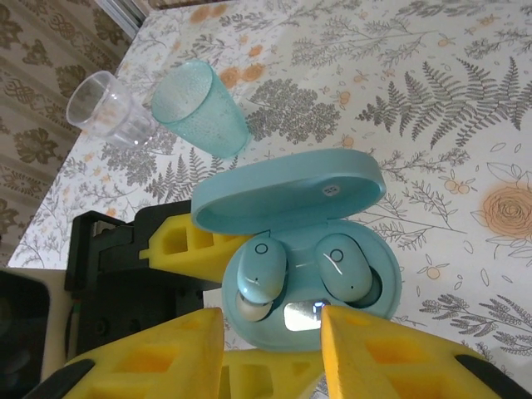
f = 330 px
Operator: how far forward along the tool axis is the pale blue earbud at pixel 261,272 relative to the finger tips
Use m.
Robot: 0.014 m.
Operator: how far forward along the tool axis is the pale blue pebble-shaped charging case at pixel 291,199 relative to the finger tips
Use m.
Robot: 0.022 m.
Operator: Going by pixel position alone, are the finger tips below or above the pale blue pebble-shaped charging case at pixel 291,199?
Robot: Below.
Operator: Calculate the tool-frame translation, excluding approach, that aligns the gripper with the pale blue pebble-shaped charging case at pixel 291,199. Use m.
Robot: Right 0.006 m and up 0.029 m.
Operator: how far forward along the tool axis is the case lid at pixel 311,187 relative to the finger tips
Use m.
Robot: 0.016 m.
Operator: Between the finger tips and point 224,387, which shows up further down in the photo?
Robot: Point 224,387.
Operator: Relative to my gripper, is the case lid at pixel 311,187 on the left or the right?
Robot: Right.
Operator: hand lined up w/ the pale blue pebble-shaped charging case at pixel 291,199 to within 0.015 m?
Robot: No.
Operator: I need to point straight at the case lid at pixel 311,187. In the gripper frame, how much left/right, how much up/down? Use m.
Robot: Right 0.011 m and up 0.036 m.
